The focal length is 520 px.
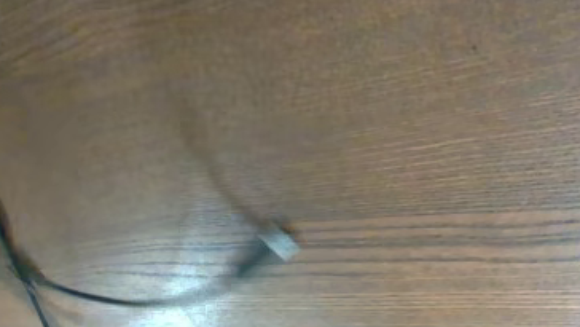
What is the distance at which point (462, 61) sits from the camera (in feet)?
0.819

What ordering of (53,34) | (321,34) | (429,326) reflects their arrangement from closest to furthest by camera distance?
(321,34) < (429,326) < (53,34)

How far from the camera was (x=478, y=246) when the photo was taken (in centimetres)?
27.4

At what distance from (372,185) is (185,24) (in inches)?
5.55

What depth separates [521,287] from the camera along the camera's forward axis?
271mm

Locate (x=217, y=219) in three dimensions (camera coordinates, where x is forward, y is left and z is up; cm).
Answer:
(33.6, 4.7, -3.7)

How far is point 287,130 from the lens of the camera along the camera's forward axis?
0.297 meters

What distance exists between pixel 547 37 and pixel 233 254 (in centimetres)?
21.8

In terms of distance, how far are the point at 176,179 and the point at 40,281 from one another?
0.191m

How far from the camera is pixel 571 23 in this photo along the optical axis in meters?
0.228

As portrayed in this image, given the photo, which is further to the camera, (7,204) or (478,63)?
(7,204)

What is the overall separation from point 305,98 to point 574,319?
0.183m

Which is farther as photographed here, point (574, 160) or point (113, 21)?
point (113, 21)

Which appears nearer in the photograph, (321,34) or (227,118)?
(321,34)

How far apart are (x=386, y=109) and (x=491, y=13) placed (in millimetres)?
66

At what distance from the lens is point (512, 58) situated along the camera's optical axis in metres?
0.241

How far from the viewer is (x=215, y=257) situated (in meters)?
0.347

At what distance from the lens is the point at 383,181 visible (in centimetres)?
28.4

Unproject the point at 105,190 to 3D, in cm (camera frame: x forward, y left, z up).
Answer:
(36.8, 13.2, -2.0)

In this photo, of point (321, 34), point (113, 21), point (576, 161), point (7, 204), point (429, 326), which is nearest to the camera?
point (576, 161)

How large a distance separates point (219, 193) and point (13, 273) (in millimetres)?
244

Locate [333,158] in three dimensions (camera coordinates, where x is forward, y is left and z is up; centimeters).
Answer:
(29.1, -2.4, 0.2)

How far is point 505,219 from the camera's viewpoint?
26.4cm
